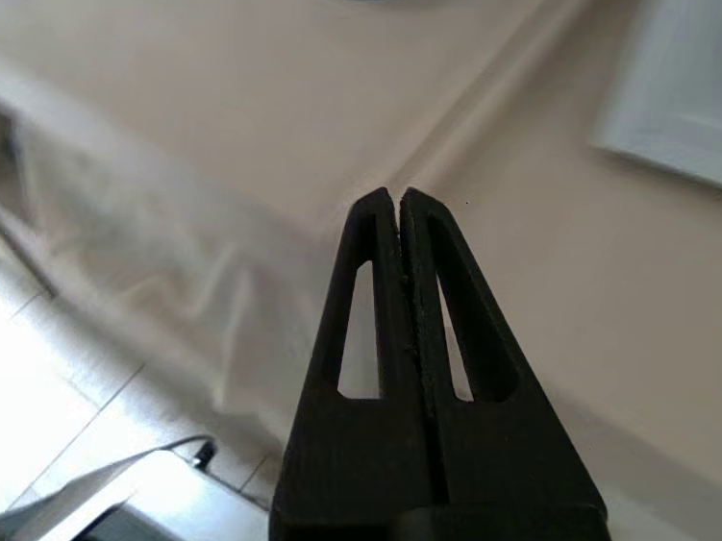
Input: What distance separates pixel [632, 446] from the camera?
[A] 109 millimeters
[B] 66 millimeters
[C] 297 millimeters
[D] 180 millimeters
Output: C
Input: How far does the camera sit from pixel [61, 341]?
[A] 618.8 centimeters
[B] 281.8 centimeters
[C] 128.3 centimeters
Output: C
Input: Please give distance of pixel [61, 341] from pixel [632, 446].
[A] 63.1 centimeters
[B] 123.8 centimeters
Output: B
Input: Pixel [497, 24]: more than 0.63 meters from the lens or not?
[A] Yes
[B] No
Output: B
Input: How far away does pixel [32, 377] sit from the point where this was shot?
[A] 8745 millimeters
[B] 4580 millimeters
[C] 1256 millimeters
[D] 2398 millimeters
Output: C
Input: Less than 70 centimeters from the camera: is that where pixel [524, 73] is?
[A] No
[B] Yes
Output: B
